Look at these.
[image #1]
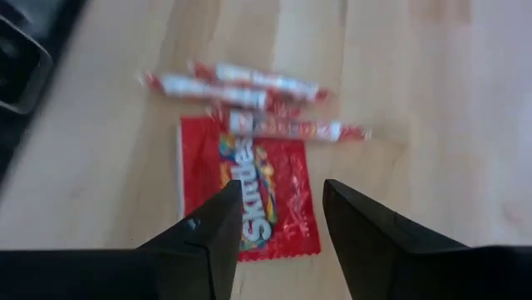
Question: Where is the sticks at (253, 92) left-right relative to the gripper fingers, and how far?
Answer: 17 mm to the left

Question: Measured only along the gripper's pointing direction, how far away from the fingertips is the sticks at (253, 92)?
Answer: 66 mm

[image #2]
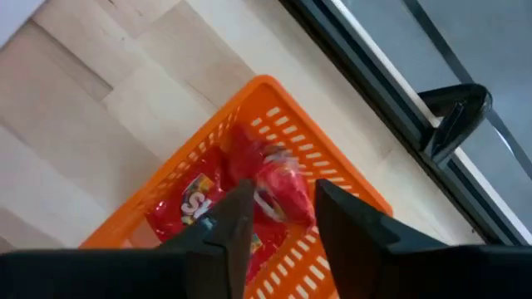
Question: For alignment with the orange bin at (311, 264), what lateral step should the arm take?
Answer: 19 mm to the right

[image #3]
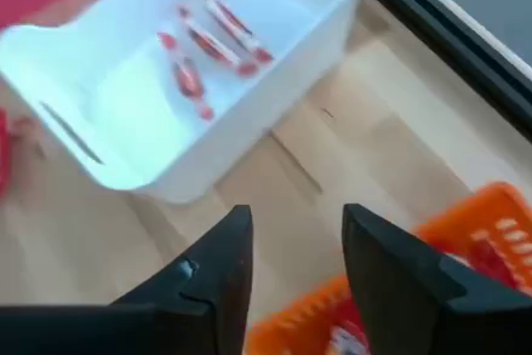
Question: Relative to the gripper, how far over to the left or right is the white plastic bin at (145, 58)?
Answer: 107 mm to the left

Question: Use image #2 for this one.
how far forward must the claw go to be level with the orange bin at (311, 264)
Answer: 35 mm

